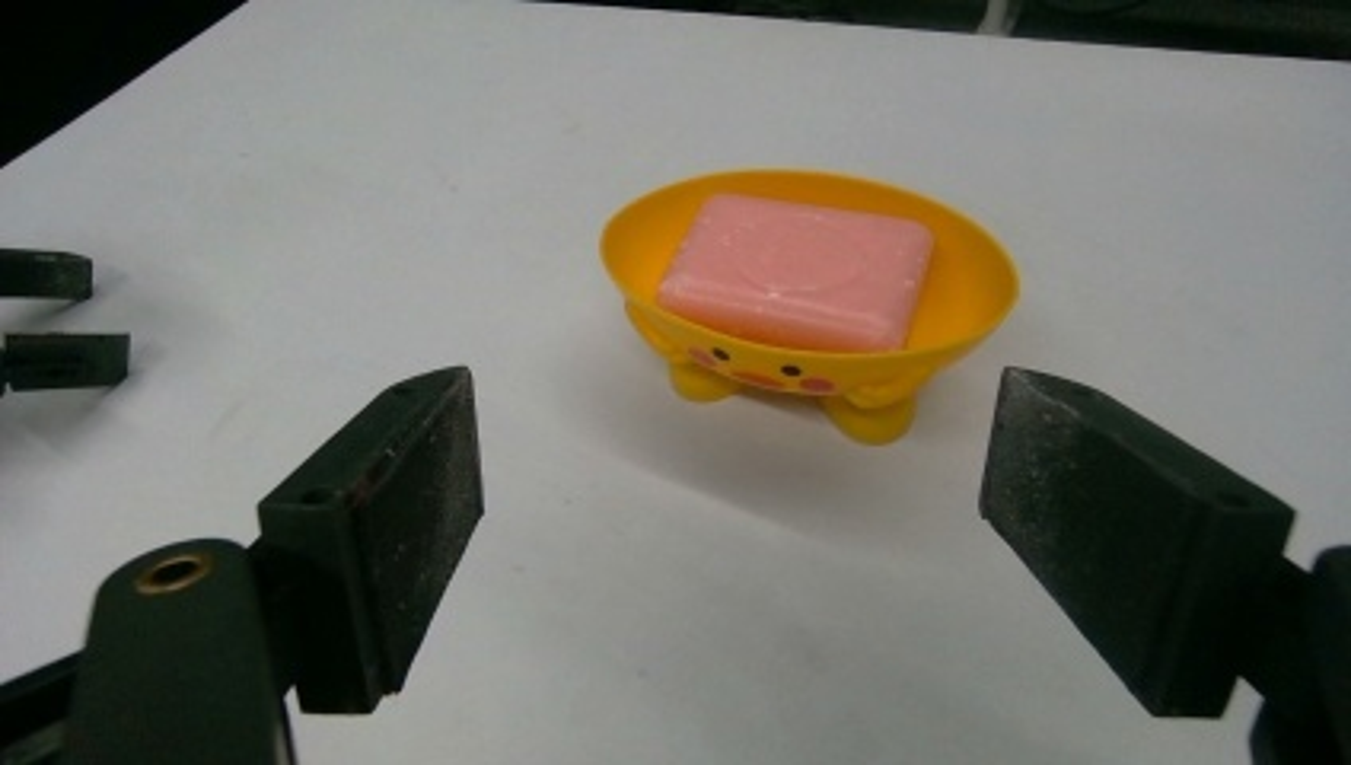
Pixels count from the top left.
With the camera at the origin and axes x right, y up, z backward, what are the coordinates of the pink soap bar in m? (0.036, 0.031, -0.206)
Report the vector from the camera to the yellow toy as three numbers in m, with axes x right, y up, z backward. (0.054, -0.002, -0.198)
